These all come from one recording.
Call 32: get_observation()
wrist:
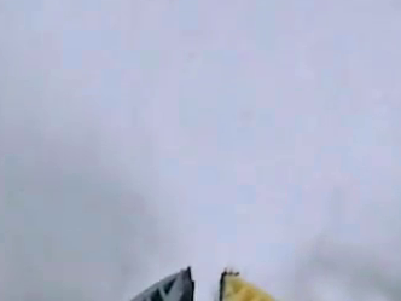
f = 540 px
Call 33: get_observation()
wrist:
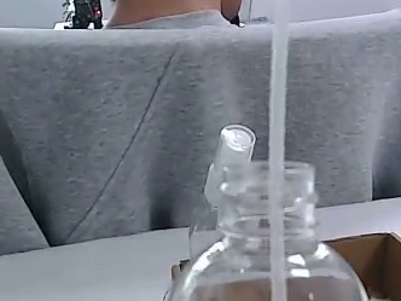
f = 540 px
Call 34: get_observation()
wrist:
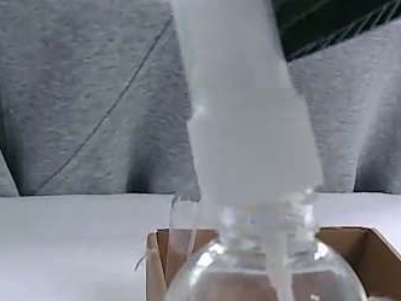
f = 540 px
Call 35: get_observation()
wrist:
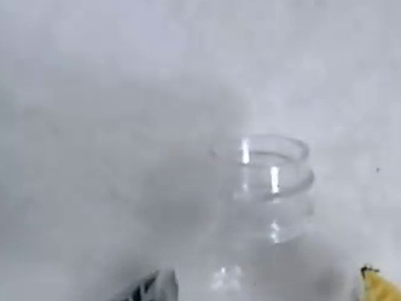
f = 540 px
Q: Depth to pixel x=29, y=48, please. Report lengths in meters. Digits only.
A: 0.120
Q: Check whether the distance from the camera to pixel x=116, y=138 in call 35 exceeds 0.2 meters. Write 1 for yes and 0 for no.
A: 0
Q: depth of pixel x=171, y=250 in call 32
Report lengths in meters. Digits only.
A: 0.164
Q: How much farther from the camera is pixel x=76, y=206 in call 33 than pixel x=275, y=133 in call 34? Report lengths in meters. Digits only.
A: 0.442
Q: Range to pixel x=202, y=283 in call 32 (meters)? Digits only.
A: 0.162
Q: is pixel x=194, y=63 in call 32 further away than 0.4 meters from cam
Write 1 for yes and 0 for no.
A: 0
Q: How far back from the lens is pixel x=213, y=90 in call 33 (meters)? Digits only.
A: 0.504
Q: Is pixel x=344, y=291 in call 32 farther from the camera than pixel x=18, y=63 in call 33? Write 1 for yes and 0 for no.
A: 0
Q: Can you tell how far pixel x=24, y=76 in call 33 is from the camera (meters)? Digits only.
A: 0.490
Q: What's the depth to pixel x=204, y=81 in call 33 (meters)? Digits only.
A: 0.499
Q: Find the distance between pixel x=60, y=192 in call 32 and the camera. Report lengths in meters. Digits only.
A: 0.166
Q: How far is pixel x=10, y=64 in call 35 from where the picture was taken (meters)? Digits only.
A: 0.121
